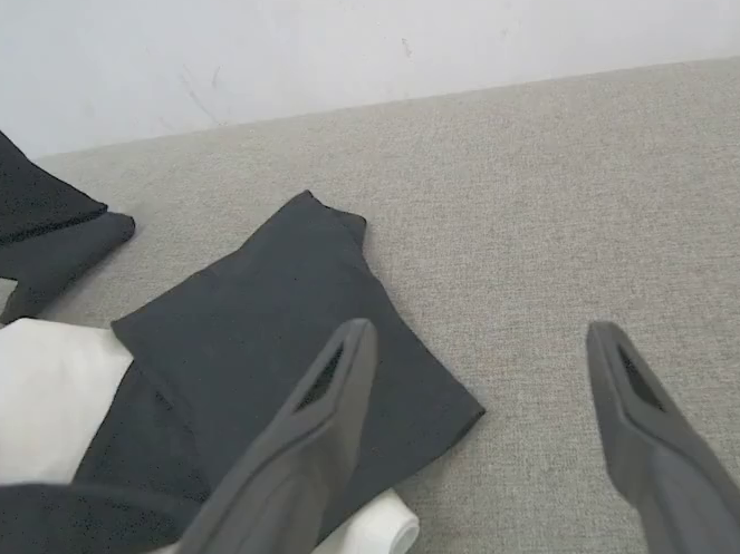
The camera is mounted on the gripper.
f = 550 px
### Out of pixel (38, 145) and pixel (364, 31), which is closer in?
Pixel (364, 31)

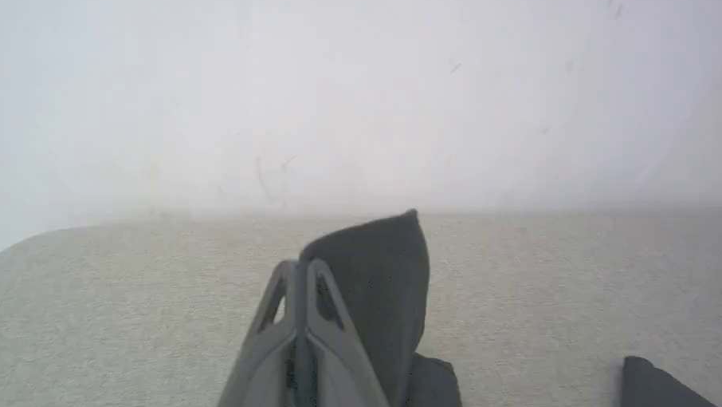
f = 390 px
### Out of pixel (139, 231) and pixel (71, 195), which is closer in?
Pixel (139, 231)

